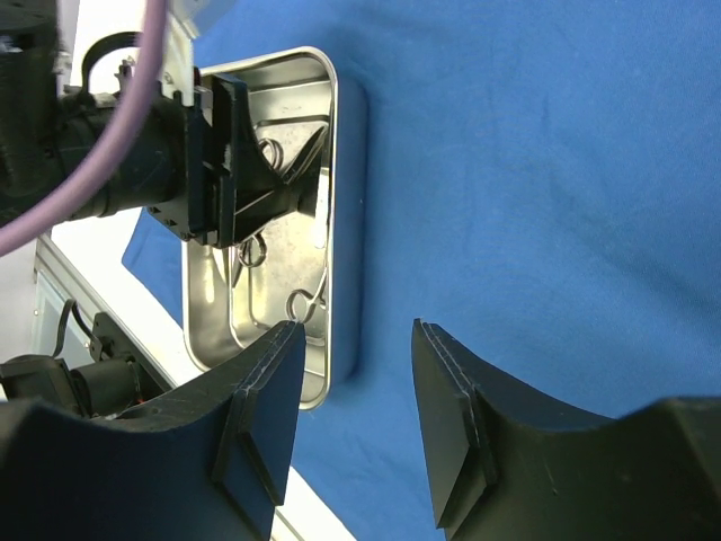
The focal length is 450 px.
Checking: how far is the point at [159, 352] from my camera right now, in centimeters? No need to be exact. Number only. 49
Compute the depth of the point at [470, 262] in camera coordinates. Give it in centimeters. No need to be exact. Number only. 27
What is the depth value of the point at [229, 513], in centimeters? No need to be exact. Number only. 7
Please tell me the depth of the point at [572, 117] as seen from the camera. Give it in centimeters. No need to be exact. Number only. 23
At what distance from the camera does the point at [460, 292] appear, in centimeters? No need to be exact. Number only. 27
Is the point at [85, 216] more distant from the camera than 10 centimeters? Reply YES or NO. YES
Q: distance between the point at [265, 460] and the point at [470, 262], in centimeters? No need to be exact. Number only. 20
